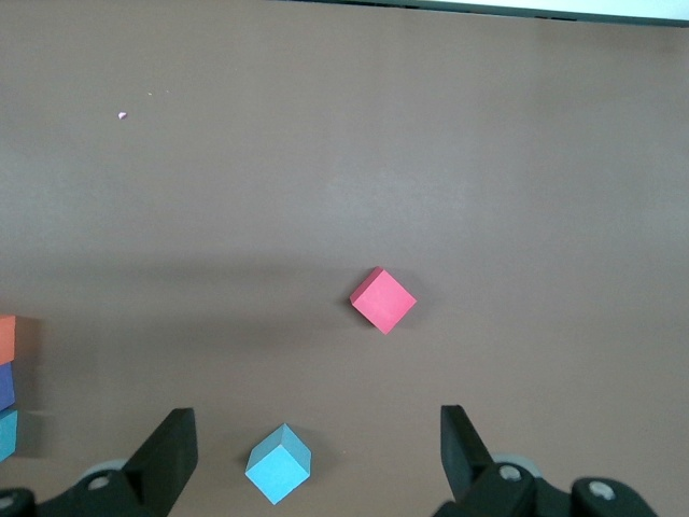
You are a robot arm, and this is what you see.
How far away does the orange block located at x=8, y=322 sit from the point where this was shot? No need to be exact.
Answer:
around 55 centimetres
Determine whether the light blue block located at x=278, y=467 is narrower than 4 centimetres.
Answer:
no
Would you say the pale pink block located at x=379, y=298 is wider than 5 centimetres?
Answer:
yes
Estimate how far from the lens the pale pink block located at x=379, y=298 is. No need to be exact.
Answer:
around 53 centimetres
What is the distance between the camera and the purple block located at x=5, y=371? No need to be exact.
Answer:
around 55 centimetres
